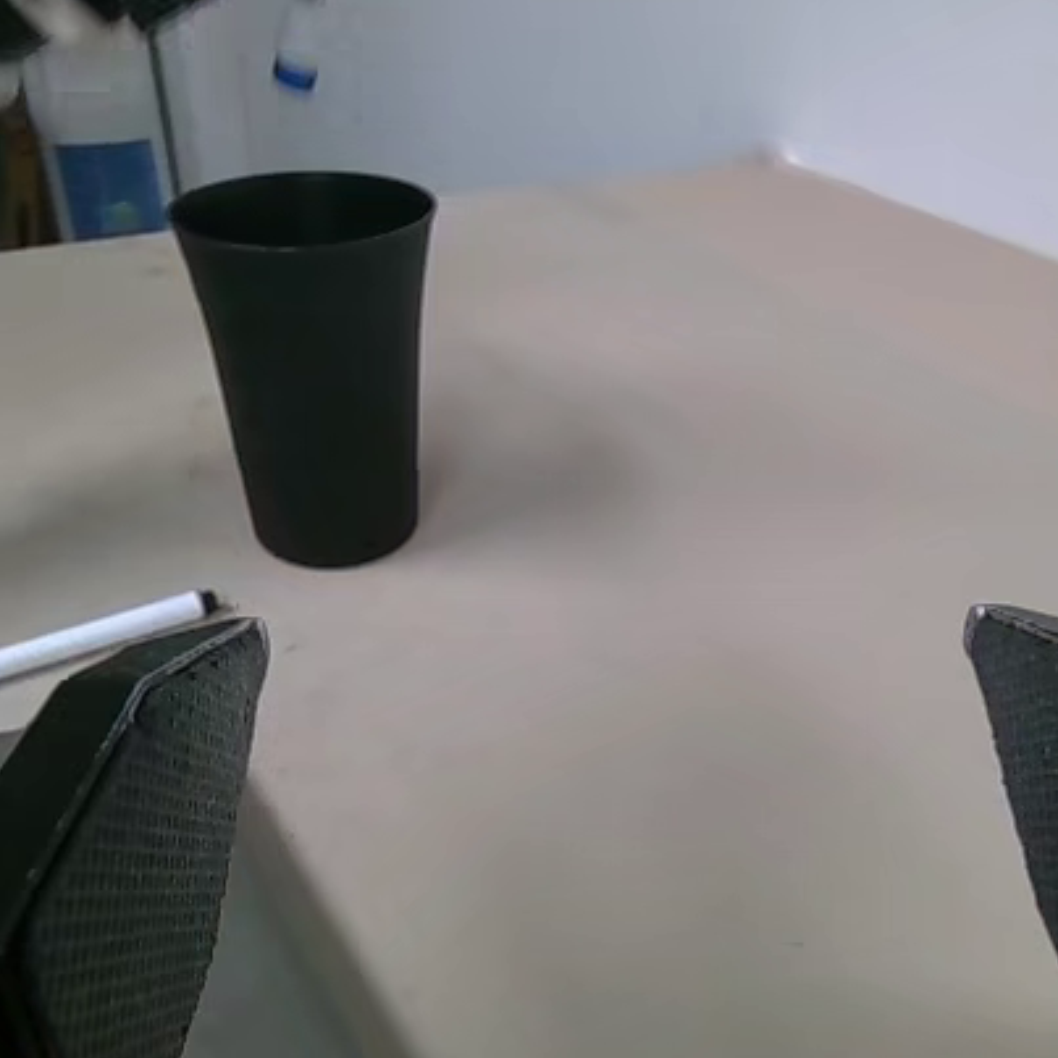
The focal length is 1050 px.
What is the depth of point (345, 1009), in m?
0.219
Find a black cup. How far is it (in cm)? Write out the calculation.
Pixel: (324, 450)
Edge pixels: (301, 174), (301, 563)
Size in the image = 563 - 174 = 389 px
Real size ≈ 13.1 cm
Distance = focal length * real size / size in the image = 1050 * 13.1 / 389 = 35.4 cm
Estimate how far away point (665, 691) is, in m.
0.306
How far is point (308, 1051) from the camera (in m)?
0.203
